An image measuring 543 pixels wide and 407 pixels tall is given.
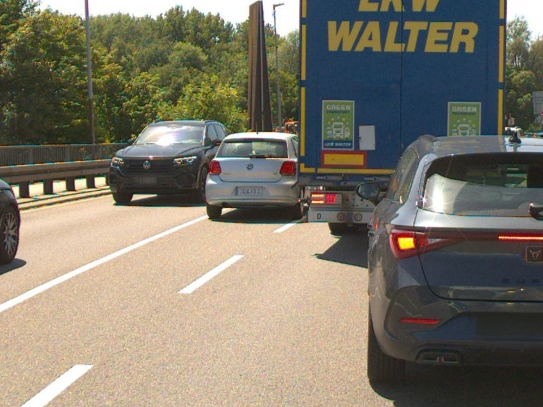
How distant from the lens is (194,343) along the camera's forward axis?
7.56m

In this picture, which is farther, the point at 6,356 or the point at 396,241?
the point at 6,356

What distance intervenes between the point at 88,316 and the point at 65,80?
2672cm

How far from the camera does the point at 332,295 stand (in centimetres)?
952

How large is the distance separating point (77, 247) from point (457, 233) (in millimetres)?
8995

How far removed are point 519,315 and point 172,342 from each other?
306 centimetres

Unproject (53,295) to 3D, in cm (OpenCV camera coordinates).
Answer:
(-198, 79, 970)

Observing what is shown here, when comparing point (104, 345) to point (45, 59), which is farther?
point (45, 59)

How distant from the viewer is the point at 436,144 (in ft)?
20.8

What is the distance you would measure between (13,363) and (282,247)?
701 centimetres

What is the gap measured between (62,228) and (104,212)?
307cm

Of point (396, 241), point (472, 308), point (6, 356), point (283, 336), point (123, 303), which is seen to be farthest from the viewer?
point (123, 303)

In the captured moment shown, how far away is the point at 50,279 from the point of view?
10.6 metres

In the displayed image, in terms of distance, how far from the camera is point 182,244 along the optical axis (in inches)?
553

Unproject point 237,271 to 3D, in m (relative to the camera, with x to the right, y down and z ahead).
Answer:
(-0.36, 0.69, 11.26)

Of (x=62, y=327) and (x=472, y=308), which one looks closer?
(x=472, y=308)

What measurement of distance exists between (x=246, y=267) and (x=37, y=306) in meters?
2.92

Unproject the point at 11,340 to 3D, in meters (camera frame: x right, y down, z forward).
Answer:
(-1.86, 0.93, 7.71)

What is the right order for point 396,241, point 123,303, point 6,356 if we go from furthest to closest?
point 123,303
point 6,356
point 396,241

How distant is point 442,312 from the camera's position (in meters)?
5.32

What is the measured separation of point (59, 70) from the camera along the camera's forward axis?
3467 cm

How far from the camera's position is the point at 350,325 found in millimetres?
8202

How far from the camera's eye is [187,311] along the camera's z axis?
877 cm
